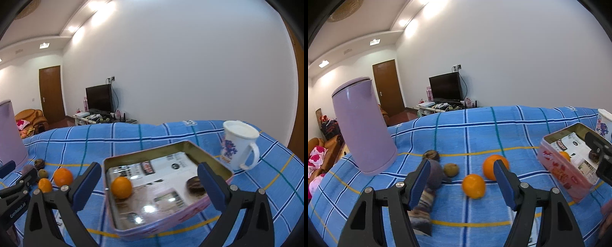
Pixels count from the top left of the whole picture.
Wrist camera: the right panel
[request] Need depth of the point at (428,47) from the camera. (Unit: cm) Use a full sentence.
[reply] The camera sees the point at (428,47) at a depth of 189.5 cm.
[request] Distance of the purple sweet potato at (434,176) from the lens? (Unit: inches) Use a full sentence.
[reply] Measured from the camera, the purple sweet potato at (434,176) is 6.5 in away.
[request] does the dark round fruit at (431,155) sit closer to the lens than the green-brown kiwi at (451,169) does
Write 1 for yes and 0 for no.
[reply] 0
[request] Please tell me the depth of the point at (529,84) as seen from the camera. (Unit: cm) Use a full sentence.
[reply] The camera is separated from the point at (529,84) by 102.9 cm.
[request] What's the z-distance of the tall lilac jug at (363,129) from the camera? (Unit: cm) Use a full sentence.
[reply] The distance between the lens and the tall lilac jug at (363,129) is 18.6 cm.
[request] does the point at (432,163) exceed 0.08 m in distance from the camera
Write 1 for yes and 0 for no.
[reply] 1
